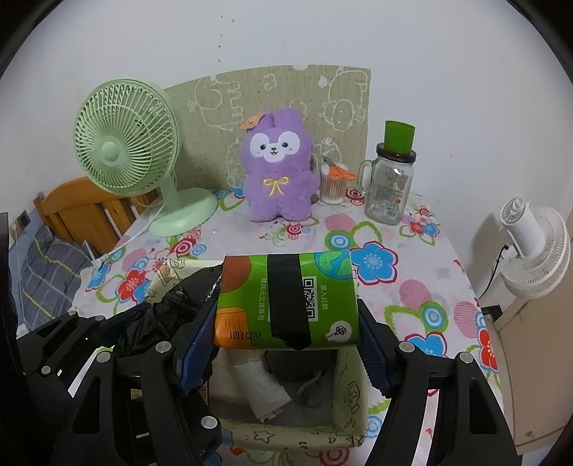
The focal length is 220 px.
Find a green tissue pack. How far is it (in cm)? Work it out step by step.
Pixel: (287, 298)
Edge pixels: (217, 305), (356, 298)
Apparent size = sqrt((356 - 217)^2 + (305 - 298)^2) = 139 px
True size ≈ 6.9 cm
Distance = focal length * true size / apparent size = 220 * 6.9 / 139 = 10.9 cm
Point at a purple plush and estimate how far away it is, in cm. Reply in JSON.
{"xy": [278, 168], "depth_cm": 36.4}
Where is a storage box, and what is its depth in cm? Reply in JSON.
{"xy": [349, 391], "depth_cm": 12.4}
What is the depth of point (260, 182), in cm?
37.6
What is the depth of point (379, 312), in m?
0.258
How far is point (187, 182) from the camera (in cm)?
53.1
